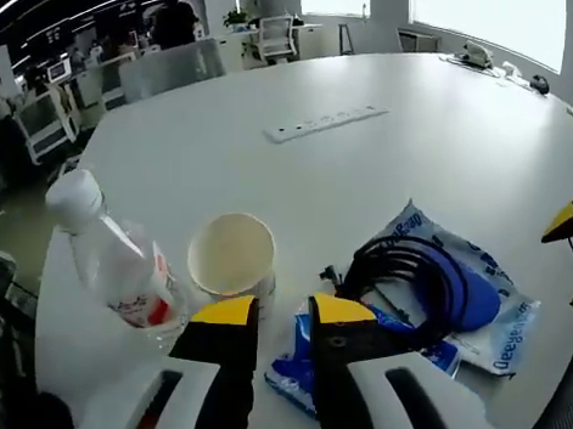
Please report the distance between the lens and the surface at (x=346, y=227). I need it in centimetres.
29.6cm
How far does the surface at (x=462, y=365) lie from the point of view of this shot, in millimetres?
161mm
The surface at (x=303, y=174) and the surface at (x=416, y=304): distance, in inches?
9.4in
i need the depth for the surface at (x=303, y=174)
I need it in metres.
0.374m
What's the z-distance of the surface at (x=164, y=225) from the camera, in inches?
12.5in
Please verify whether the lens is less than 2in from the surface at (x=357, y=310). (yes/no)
no
